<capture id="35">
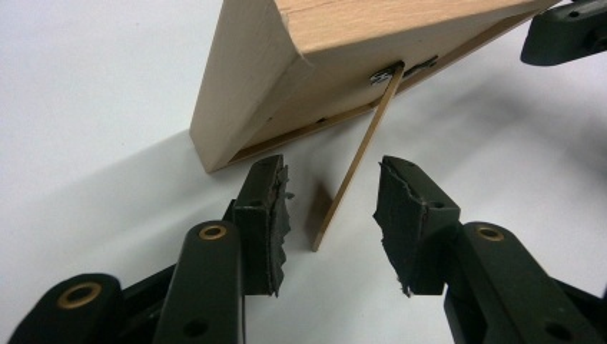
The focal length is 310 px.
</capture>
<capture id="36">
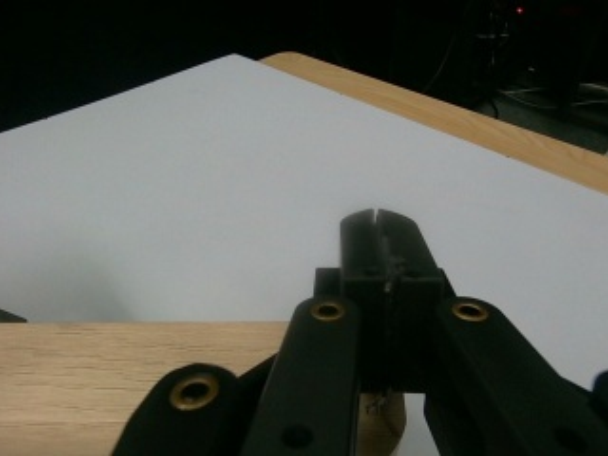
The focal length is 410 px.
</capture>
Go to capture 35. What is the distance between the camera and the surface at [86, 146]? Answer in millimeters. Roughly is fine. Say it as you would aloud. one hundred fifty-seven millimetres
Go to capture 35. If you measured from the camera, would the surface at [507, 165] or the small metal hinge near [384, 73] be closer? the small metal hinge near [384, 73]
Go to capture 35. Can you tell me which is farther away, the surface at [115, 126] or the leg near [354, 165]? the surface at [115, 126]
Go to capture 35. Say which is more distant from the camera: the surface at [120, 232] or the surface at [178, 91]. the surface at [178, 91]
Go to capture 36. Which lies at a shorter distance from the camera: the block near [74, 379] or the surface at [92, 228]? the block near [74, 379]
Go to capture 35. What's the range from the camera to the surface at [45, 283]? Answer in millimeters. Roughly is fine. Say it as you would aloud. one hundred twenty-three millimetres
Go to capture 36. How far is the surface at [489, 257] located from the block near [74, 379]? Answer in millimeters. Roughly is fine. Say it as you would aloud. two hundred forty-nine millimetres
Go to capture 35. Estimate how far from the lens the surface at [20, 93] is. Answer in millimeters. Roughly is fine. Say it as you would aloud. one hundred sixty-four millimetres
